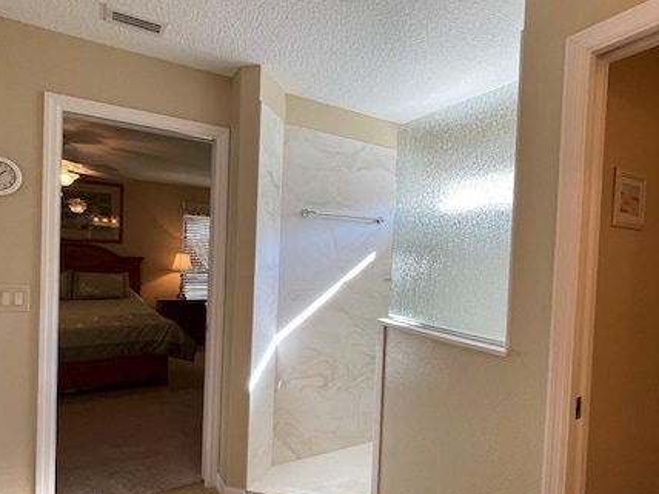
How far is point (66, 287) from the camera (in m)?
4.840
